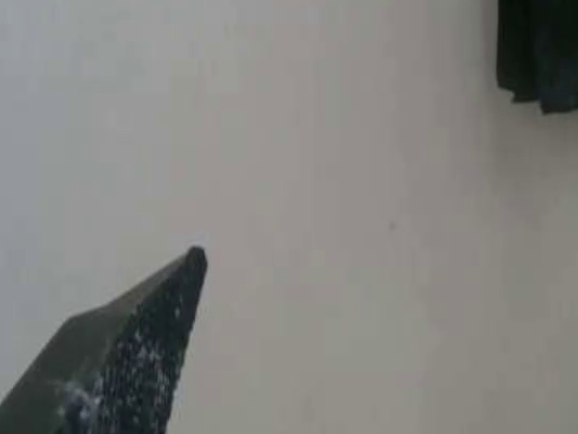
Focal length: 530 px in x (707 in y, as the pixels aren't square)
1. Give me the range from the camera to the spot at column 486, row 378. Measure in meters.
0.512m
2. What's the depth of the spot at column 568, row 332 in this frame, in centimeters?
48.5cm
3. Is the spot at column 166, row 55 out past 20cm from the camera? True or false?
true
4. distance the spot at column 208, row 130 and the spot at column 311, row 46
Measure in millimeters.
111mm
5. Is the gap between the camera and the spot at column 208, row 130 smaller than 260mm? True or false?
false
